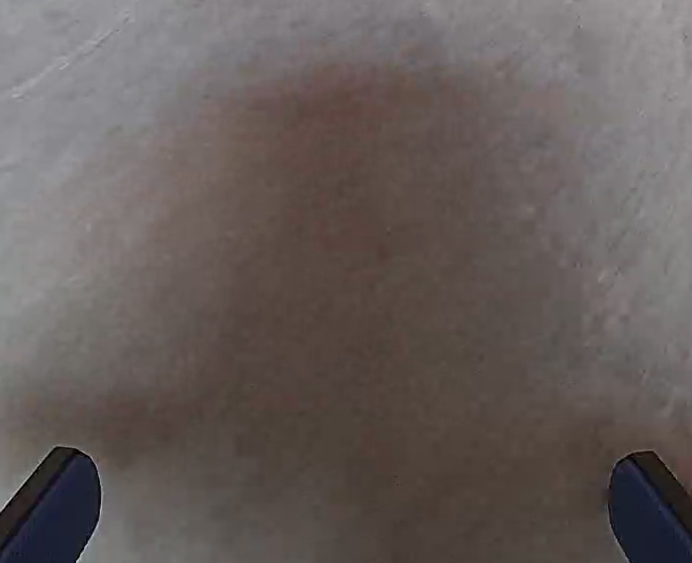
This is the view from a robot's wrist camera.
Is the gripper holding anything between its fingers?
No, nothing can be seen held between the two fingers.
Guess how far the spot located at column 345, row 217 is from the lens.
Around 5.6 inches
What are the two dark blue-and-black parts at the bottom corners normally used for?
They look like gripper fingers, which are normally used for grasping and holding things.
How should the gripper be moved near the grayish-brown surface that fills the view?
Move slowly and gently, because the view is blurry and it is hard to tell what the surface is.
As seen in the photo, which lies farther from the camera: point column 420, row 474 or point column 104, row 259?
Point column 104, row 259
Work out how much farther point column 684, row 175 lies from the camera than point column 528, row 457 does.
Around 0.8 inches
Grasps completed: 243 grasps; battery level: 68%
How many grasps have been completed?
243 grasps have been completed.
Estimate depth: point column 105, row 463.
Around 4.9 inches
